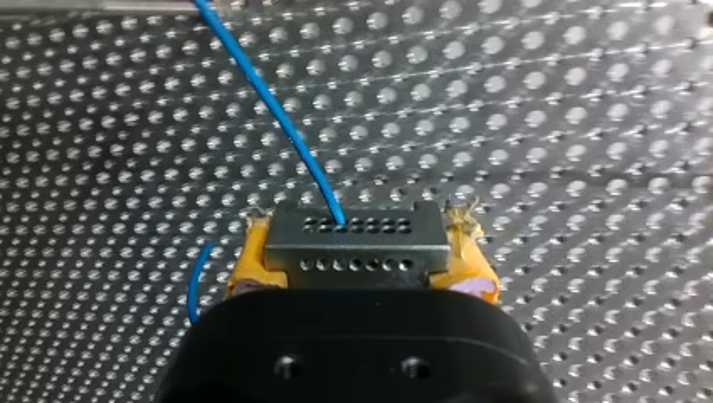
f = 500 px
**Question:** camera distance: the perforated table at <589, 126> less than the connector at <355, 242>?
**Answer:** no

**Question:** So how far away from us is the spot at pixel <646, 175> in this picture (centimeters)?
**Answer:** 26.8 cm

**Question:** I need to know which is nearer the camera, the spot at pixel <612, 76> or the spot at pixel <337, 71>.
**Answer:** the spot at pixel <612, 76>

